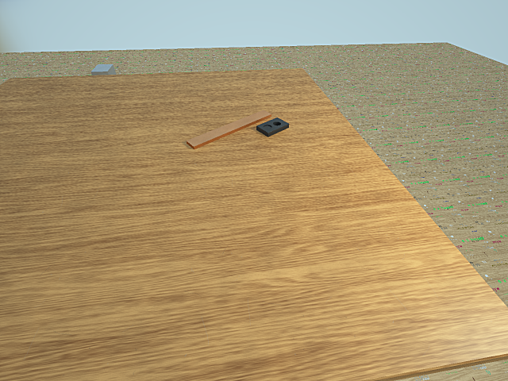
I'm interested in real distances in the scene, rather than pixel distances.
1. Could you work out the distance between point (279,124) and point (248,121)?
8.3 centimetres
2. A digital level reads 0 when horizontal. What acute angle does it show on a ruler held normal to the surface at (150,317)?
90°
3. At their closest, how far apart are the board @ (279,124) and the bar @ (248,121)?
2.8 centimetres
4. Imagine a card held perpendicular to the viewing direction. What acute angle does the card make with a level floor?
47°
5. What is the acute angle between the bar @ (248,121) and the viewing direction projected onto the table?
47°
